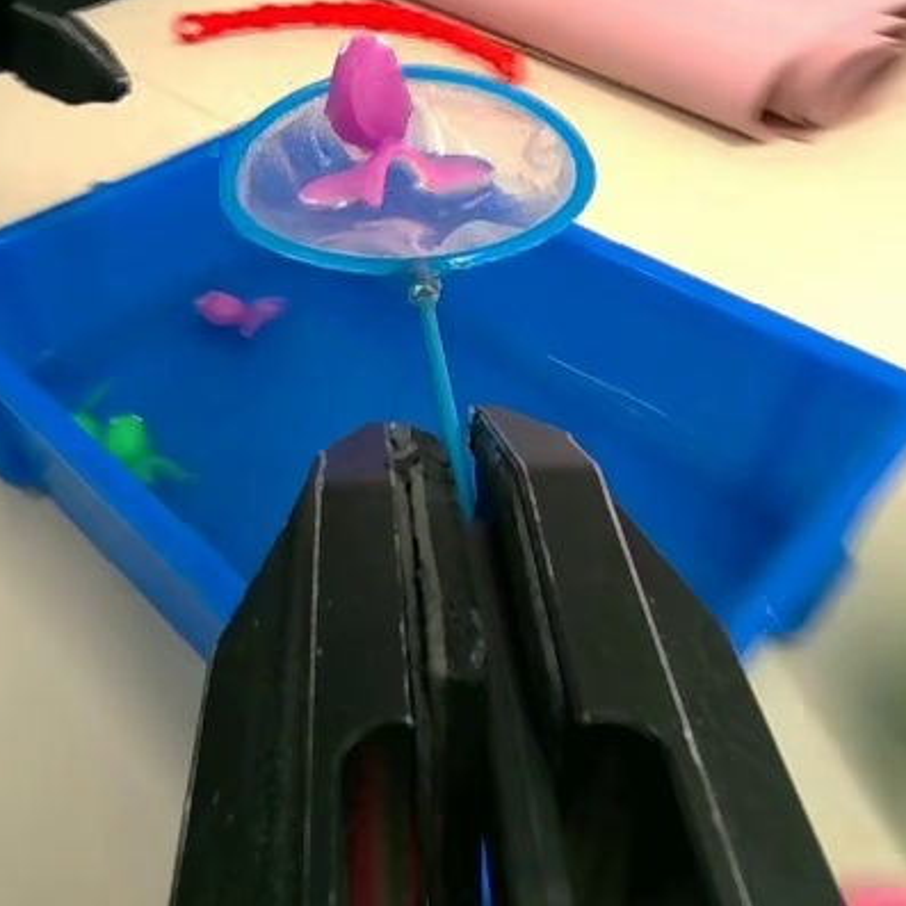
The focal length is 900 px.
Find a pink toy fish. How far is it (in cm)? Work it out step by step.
Pixel: (222, 309)
Edges: (196, 309), (275, 318)
Size in the image = √((275 − 196)² + (318 − 309)²) = 80 px
Actual size ≈ 3.3 cm
Depth = focal length × actual size / size in the image = 900 × 3.3 / 80 = 37.1 cm
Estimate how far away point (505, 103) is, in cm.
20.1
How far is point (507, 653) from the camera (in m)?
0.064
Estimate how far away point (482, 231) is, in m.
0.173
